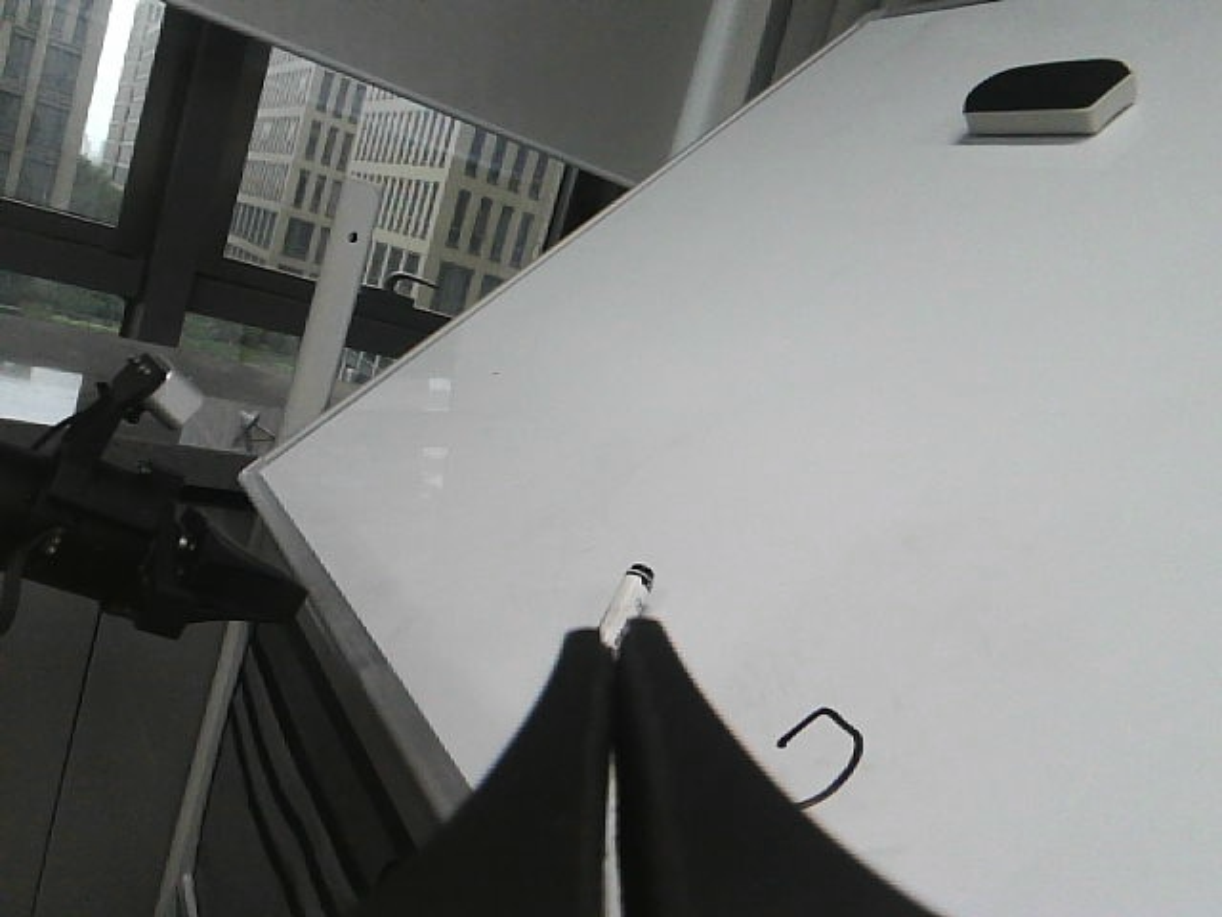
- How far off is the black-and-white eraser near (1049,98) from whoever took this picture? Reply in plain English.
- The camera sees the black-and-white eraser near (1049,98) at a depth of 0.665m.
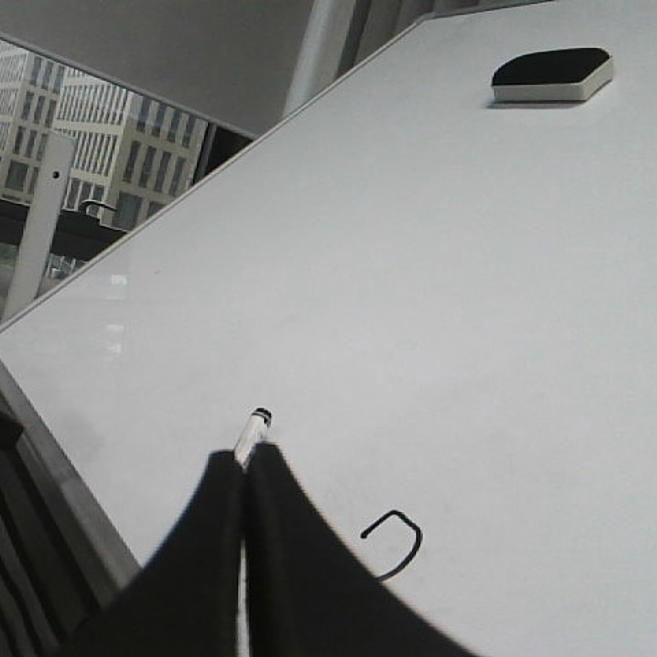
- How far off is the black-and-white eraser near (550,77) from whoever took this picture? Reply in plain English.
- The camera sees the black-and-white eraser near (550,77) at a depth of 0.666m.
